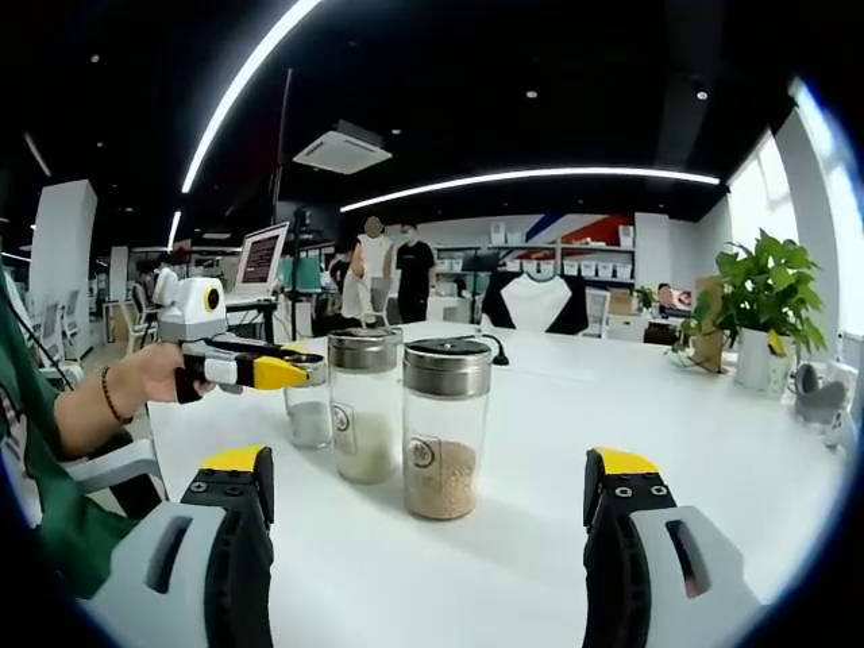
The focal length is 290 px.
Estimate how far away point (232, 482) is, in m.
0.07
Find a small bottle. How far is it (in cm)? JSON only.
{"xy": [307, 405], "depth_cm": 23.7}
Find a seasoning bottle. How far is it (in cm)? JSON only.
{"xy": [448, 371], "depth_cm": 14.8}
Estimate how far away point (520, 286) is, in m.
1.22
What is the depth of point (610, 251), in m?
3.98
